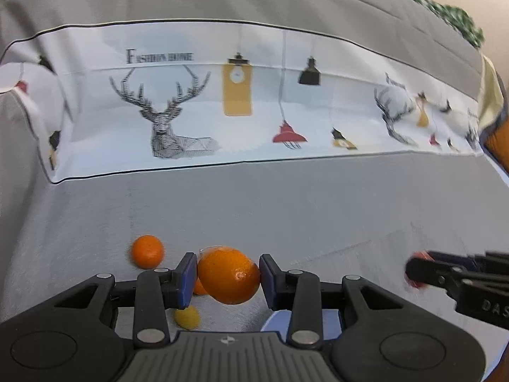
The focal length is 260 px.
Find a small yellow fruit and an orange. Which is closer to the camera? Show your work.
Small yellow fruit: pixel (187, 318), depth: about 24.3 cm
Orange: pixel (228, 275), depth: about 12.8 cm
Depths: 12.8 < 24.3
Closer: orange
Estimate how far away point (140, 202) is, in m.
0.367
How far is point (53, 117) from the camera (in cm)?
36.5
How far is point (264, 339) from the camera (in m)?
0.060
